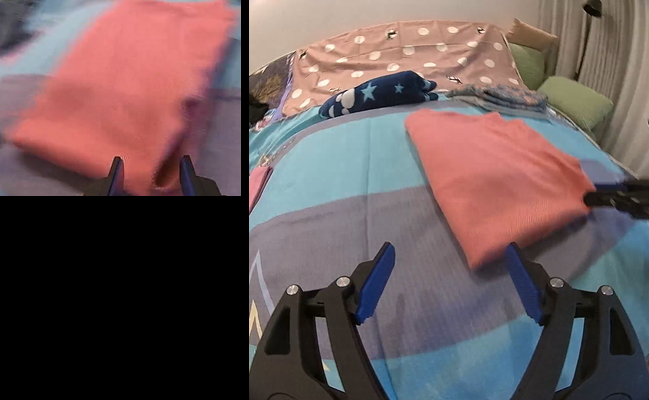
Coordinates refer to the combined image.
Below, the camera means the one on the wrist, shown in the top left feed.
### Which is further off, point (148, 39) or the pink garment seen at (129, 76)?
Point (148, 39) is deeper.

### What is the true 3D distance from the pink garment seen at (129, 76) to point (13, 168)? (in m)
That's roughly 0.161 meters.

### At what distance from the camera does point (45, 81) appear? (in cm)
It's about 31.0 centimeters away.

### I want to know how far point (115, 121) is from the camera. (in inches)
Roughly 6.9 inches.

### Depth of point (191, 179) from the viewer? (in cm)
9.0 centimeters or so.

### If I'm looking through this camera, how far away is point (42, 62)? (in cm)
37.0 centimeters.

